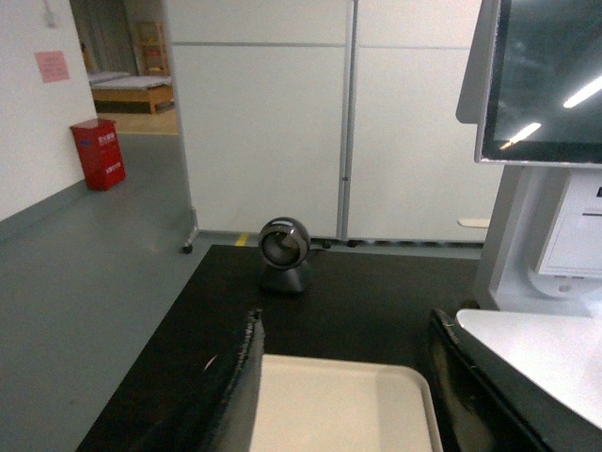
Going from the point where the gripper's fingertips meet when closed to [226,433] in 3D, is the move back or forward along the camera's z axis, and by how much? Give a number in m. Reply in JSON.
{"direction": "back", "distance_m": 0.028}

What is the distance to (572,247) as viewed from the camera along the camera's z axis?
1.647 ft

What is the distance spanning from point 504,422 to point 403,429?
426mm

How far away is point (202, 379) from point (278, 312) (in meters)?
0.563

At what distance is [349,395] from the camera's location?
483 mm

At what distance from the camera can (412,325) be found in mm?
599

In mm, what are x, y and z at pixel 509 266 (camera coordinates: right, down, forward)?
(294, 48, 561)

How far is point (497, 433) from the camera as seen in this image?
7.1 centimetres

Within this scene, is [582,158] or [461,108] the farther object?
[461,108]

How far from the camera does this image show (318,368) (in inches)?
20.58

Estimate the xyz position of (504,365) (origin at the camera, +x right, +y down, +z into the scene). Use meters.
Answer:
(0.038, 0.026, 0.075)

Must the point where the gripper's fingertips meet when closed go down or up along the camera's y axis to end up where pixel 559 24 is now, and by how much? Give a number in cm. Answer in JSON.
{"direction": "up", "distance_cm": 24.0}

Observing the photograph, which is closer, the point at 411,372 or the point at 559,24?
the point at 559,24

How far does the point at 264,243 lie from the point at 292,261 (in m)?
0.057

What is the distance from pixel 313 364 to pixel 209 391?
1.572 ft

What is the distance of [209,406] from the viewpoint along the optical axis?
0.068 m

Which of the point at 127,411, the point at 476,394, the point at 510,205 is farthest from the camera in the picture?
the point at 510,205

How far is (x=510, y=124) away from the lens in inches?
16.34

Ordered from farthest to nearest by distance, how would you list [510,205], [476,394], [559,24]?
[510,205]
[559,24]
[476,394]

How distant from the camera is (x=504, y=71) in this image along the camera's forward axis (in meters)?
0.406

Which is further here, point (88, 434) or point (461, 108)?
point (461, 108)

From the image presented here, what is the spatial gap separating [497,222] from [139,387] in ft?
1.807

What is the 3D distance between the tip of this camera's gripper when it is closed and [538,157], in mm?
415

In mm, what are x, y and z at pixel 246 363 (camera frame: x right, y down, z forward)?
(-14, 29, 84)

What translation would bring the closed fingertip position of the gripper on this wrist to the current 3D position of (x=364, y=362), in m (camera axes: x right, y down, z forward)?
(0.067, 0.157, 0.434)

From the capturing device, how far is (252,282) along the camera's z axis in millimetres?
702

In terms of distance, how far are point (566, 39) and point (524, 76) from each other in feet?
0.171
